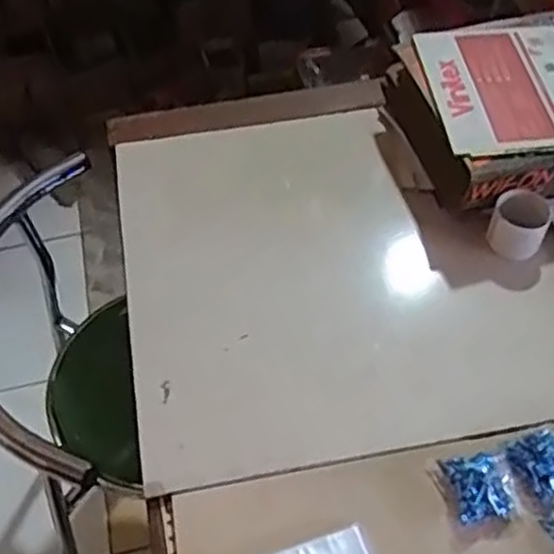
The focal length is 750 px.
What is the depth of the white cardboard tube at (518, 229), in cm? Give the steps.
Edges: (532, 191), (505, 258)
Physical size ≈ 8.0 cm
Apparent size = √((532 − 505)² + (258 − 191)²) = 72 px
Depth = focal length × physical size ÷ apparent size = 750 × 8.0 ÷ 72 = 83.3 cm
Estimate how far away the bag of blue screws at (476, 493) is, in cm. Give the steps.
Edges: (441, 491), (510, 478)
Physical size ≈ 6.3 cm
Apparent size = √((510 − 441)² + (491 − 478)²) = 70 px
Depth = focal length × physical size ÷ apparent size = 750 × 6.3 ÷ 70 = 67.5 cm
